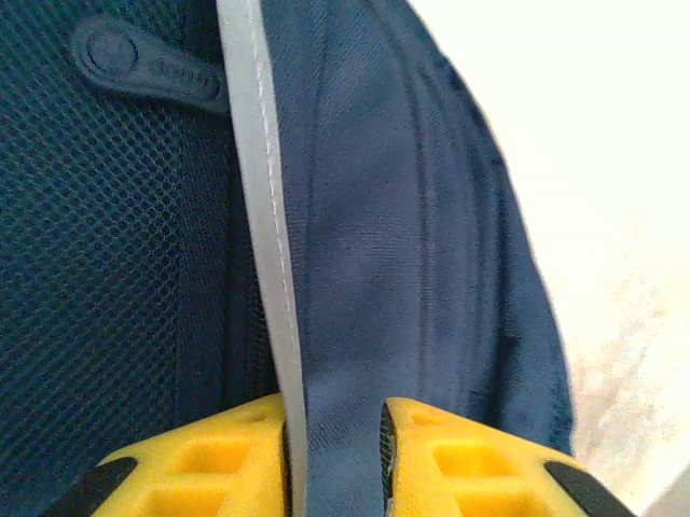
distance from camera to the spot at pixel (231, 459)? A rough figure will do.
approximately 7 cm
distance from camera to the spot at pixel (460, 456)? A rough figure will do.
approximately 7 cm
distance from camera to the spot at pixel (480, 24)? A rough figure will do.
approximately 22 cm
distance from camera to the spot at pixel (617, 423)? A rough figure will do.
approximately 28 cm
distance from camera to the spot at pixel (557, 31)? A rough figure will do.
approximately 24 cm
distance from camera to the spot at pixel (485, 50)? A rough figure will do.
approximately 22 cm
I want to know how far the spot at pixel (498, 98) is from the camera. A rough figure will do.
approximately 22 cm
